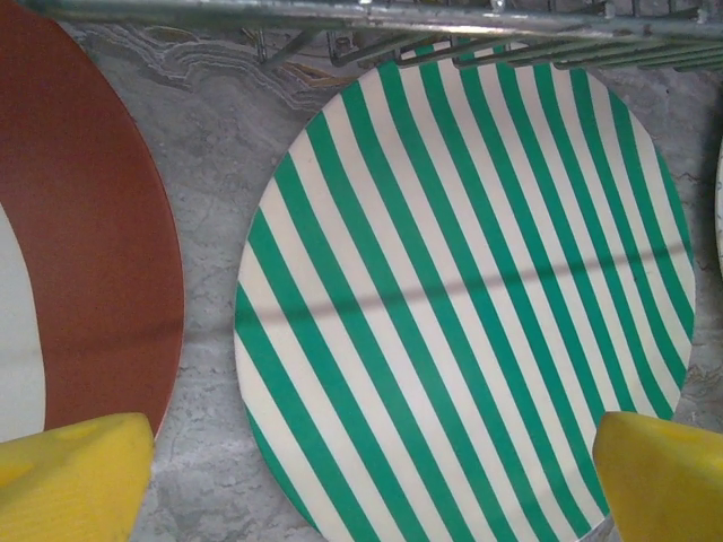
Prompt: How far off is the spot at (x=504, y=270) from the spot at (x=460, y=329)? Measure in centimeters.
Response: roughly 3.6 cm

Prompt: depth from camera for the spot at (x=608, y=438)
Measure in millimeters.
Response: roughly 89 mm

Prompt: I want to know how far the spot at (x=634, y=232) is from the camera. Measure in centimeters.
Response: roughly 24.1 cm

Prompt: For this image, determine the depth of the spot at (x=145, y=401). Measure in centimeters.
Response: roughly 15.8 cm

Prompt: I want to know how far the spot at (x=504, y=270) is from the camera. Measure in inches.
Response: roughly 8.3 in

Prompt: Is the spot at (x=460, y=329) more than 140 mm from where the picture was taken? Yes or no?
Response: yes

